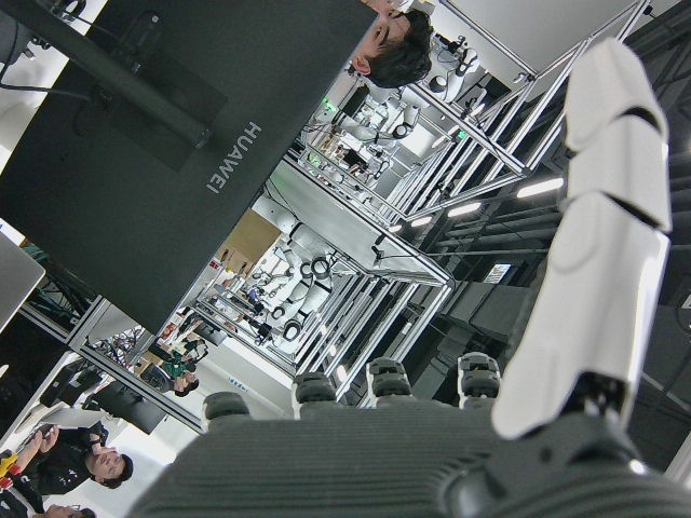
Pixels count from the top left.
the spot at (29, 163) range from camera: 27.6 inches
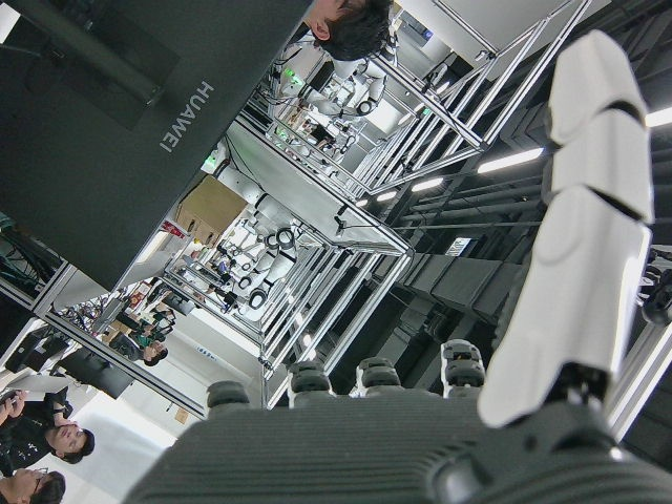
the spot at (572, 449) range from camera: 2.8 inches
